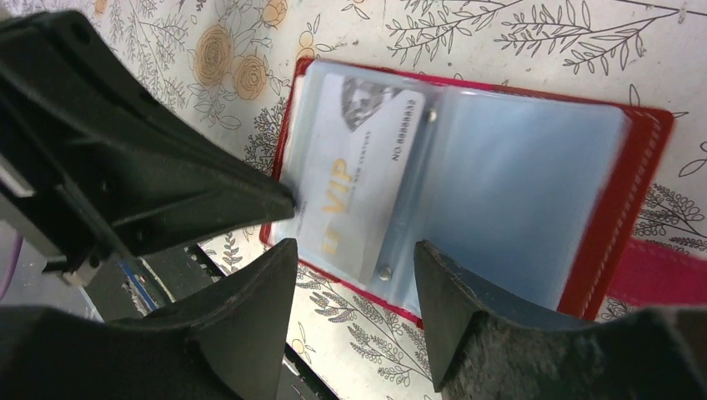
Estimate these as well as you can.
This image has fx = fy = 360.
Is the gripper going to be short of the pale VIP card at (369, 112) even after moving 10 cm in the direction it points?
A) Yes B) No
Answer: B
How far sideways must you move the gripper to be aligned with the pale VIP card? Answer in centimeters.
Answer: 0.6 cm right
